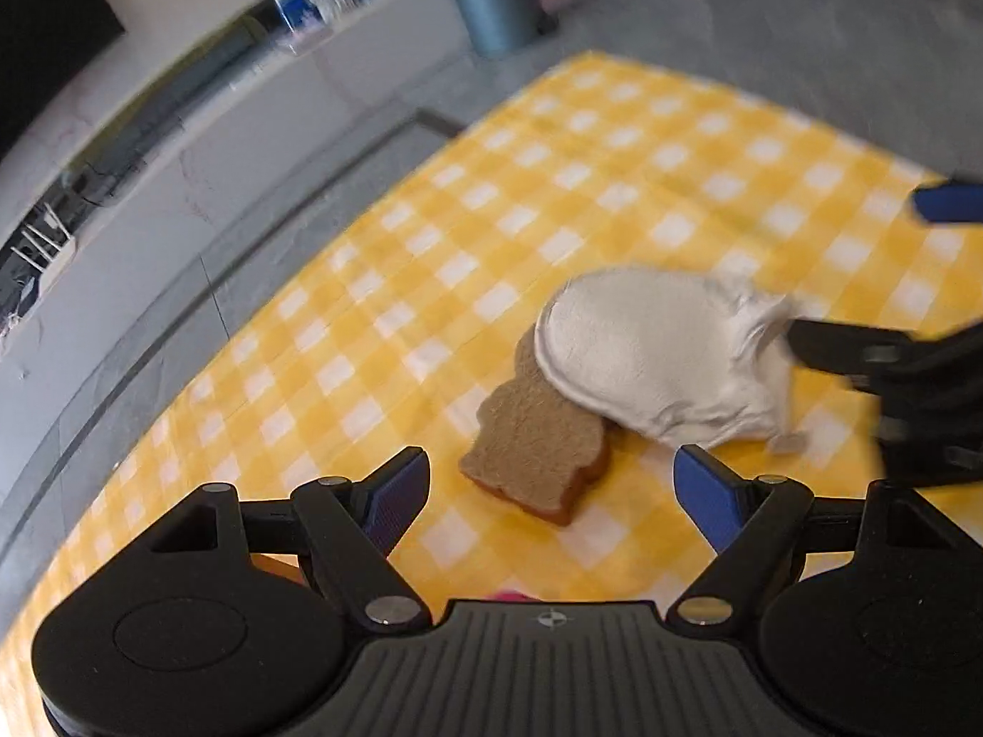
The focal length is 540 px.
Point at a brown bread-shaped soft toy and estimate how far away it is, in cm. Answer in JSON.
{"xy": [538, 448], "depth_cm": 25.9}
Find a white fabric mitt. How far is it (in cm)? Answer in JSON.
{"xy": [656, 367], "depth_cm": 26.8}
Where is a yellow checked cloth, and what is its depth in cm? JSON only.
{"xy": [606, 153], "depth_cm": 41.7}
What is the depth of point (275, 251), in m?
1.172
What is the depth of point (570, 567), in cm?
24.8
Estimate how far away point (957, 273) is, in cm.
27.6
